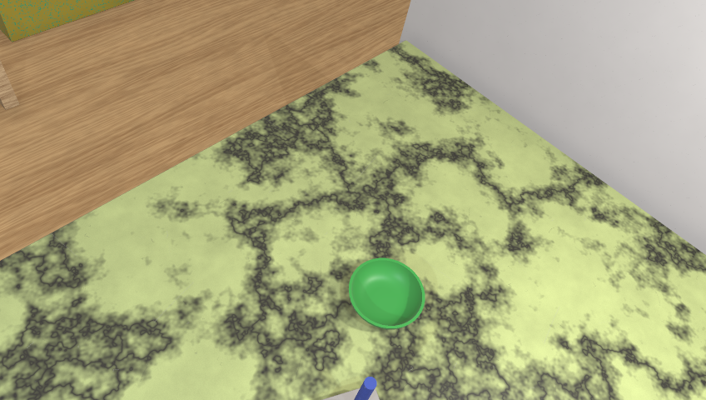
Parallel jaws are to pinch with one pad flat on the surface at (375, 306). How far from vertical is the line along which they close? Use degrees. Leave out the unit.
0
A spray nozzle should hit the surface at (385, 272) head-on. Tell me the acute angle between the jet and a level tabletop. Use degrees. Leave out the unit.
46
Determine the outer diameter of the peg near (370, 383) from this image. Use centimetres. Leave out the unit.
1.1
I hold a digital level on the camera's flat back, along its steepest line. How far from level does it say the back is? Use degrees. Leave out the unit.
38
